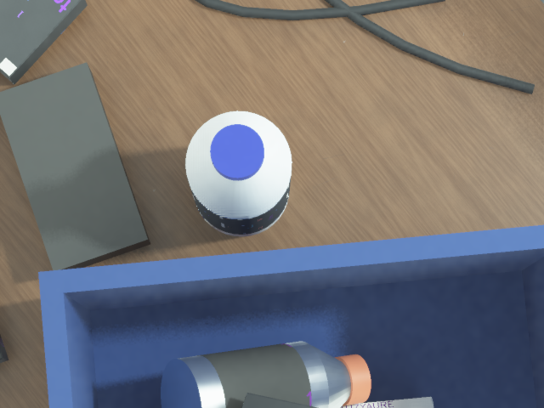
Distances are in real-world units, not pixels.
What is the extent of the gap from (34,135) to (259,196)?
0.181 m

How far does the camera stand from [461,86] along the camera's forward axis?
128.9 centimetres

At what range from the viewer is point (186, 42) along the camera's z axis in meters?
1.292

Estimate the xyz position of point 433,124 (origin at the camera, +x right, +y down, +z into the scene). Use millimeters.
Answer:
(103, -51, 1286)

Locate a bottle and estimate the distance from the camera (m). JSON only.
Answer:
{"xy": [266, 377], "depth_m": 1.172}

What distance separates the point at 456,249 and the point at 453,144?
7.46 inches

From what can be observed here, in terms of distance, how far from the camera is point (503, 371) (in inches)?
49.84

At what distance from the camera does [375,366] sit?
4.154ft

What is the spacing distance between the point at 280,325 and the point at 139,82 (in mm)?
180

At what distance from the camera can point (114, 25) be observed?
129.3 cm

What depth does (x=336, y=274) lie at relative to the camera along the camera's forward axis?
1161 mm

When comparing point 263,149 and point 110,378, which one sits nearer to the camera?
point 263,149

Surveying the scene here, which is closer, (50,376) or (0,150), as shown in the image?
(50,376)

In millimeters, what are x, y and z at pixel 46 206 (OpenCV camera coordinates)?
(-140, 1, 1247)

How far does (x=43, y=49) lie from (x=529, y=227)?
0.355 m

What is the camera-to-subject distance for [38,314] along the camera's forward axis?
4.174 feet

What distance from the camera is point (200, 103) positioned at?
4.225 ft

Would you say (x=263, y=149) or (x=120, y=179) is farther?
(x=120, y=179)
